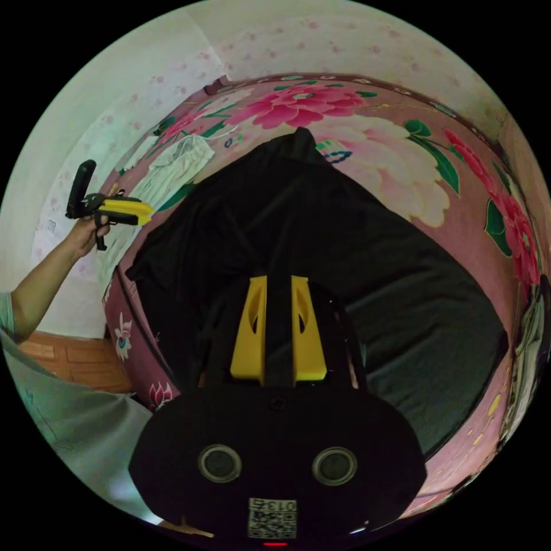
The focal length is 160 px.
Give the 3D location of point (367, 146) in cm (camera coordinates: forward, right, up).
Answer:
(27.6, 22.1, 32.8)

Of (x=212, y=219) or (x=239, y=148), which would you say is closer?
(x=212, y=219)

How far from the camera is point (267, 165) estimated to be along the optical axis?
12.09 inches

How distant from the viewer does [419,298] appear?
7.08 inches

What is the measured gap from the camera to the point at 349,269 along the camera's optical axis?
0.217 m

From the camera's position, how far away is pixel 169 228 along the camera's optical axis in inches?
13.35

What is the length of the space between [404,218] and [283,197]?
0.715 feet

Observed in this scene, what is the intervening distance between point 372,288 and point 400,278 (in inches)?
1.97

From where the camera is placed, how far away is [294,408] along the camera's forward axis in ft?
0.142

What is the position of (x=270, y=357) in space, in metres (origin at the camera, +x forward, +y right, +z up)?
(0.216, -0.010, -0.112)

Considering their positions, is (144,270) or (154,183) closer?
(144,270)

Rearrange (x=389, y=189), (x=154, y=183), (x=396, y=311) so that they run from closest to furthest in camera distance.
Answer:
(x=396, y=311), (x=389, y=189), (x=154, y=183)

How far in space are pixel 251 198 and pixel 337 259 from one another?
20.2cm

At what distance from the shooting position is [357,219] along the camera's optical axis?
0.752ft

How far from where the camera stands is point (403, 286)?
7.52 inches

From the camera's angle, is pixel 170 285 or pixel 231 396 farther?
pixel 170 285

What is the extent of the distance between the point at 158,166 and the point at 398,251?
0.884 m

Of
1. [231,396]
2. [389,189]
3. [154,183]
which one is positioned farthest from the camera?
[154,183]

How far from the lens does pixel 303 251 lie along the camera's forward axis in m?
0.241

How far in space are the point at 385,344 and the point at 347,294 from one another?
0.090 metres

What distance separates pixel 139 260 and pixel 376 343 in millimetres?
547

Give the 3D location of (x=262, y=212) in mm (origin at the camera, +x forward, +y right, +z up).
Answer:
(278, -28, 125)

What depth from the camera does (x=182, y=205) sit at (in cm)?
35.0
